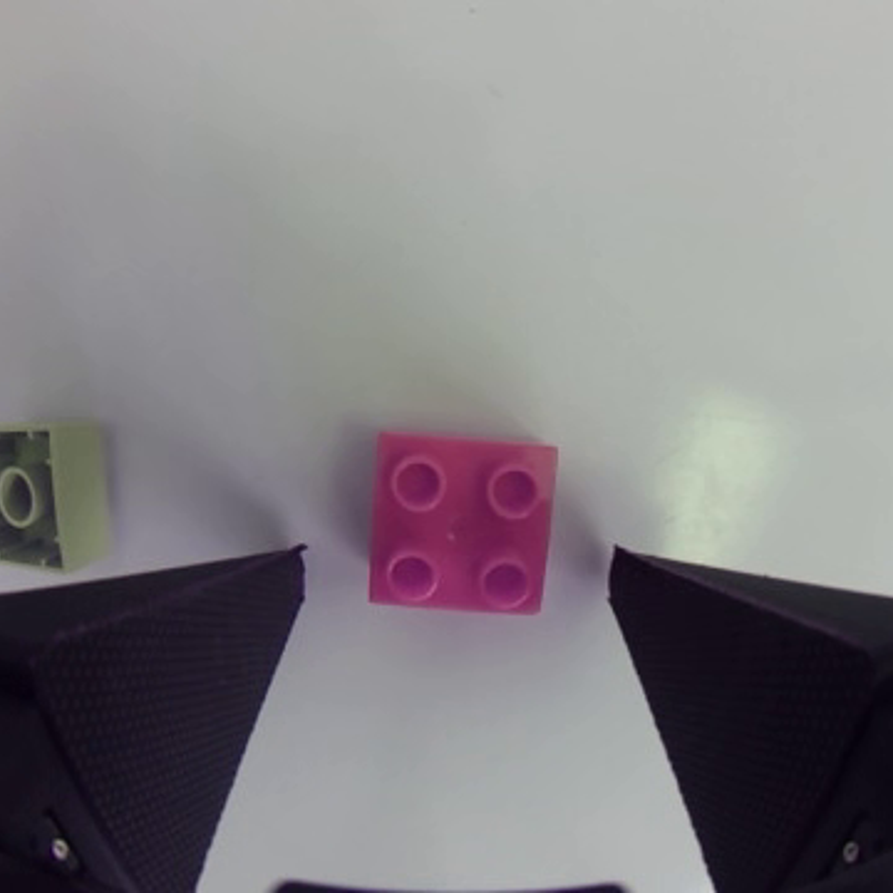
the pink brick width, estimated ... 1.2 inches
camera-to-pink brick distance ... 3.8 inches
